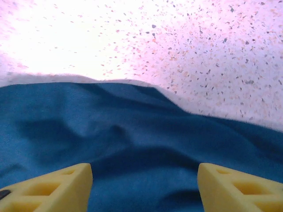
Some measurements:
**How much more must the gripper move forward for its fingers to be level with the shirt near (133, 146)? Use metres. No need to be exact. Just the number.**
0.05

